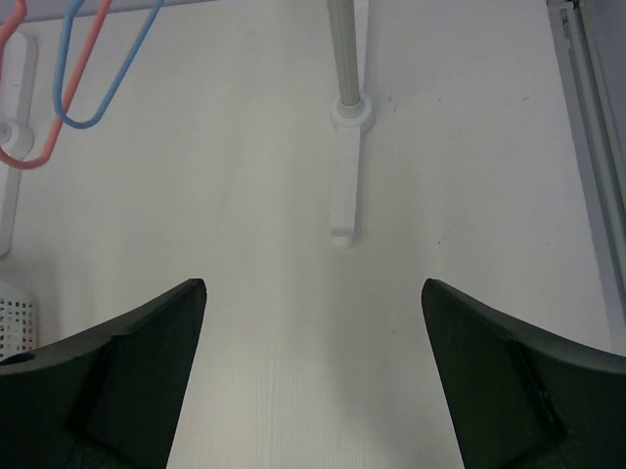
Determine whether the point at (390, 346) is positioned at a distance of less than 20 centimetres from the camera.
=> No.
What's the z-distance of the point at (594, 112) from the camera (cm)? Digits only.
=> 50.3
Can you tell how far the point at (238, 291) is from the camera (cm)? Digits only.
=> 47.9
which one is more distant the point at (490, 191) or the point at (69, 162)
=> point at (69, 162)
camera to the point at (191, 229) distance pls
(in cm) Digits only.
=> 50.7
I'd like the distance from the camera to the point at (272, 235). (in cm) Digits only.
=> 49.2
